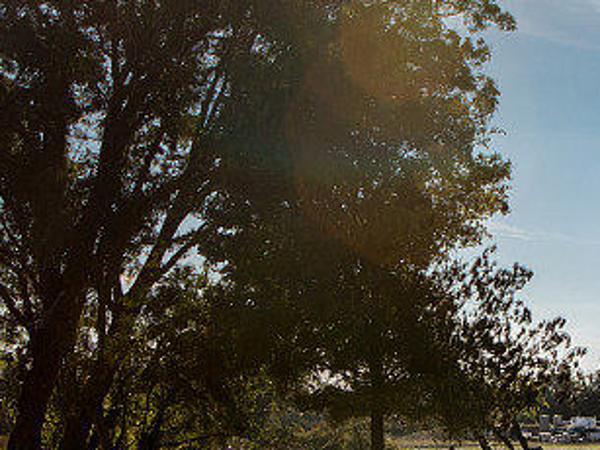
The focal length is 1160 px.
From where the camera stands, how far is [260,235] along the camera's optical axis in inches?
1265

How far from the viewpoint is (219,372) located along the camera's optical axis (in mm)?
35931

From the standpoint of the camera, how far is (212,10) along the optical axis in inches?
1319

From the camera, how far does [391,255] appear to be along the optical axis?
34.5m

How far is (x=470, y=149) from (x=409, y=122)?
3.47 metres

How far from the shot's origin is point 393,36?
3446 centimetres

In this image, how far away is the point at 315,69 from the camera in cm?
3235

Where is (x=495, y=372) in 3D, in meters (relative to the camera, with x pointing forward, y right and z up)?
(40.69, 6.97, -5.27)

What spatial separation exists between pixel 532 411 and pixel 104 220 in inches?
705

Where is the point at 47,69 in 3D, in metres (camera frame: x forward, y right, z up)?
(31.55, -6.55, 4.08)

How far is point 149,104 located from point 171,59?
142 cm

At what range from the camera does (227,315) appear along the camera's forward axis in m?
33.9

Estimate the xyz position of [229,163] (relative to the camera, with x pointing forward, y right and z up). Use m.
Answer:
(32.15, -1.88, 1.68)

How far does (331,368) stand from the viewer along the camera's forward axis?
121 feet

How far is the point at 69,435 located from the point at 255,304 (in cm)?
750

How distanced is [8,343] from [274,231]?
15.2 m

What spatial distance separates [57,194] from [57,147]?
1.64 m

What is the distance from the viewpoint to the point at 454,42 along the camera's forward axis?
117 ft
